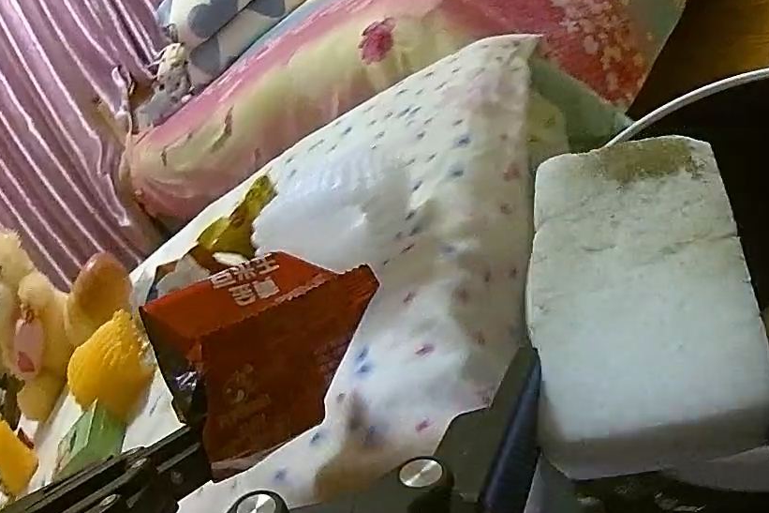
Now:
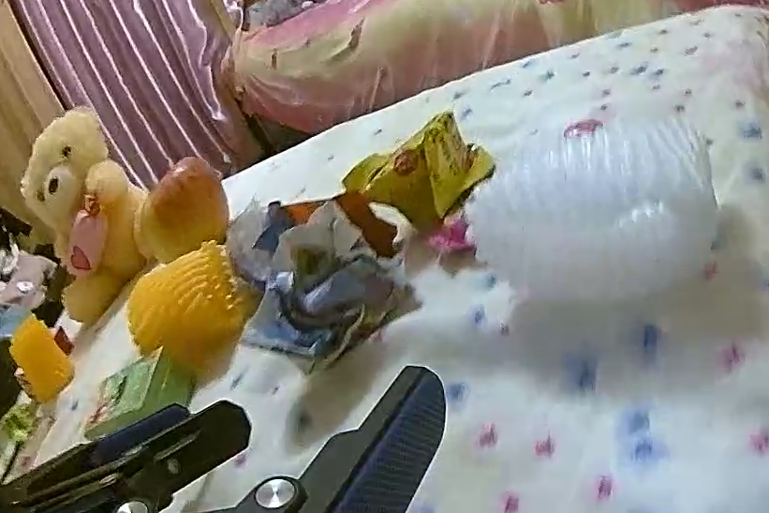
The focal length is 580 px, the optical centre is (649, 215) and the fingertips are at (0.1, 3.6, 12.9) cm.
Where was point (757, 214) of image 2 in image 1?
[449, 201]
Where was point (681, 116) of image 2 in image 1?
[420, 141]
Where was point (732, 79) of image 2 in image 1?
[458, 103]
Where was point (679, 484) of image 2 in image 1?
[375, 385]
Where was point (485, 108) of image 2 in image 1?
[305, 166]
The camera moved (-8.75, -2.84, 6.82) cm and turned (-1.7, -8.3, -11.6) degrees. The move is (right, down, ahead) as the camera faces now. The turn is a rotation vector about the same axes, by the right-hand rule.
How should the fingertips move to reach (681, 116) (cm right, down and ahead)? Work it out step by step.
Match in image 1: (420, 141)
Lens distortion: too large to triangulate
Estimated depth: about 25.6 cm
Right of the camera = (x - centre x) * depth / focal length = (681 - 649) * 25.6 / 580 = 1.4 cm
Down from the camera = (y - centre y) * depth / focal length = (116 - 215) * 25.6 / 580 = -4.4 cm
Offset = (right, down, depth) - fingertips = (1.4, -4.4, 25.6) - (0.1, 3.6, 12.9) = (1.3, -8.0, 12.7) cm
Between the fingers? no
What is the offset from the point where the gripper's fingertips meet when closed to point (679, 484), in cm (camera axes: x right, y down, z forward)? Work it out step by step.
Match in image 1: (375, 385)
Lens distortion: too large to triangulate
Estimated depth: about 13.1 cm
Right of the camera: about 0.7 cm
Down from the camera: about 6.6 cm
Offset = (right, down, depth) - fingertips = (0.7, 6.6, 13.1) - (0.1, 3.6, 12.9) = (0.6, 3.0, 0.2) cm
Between the fingers? no
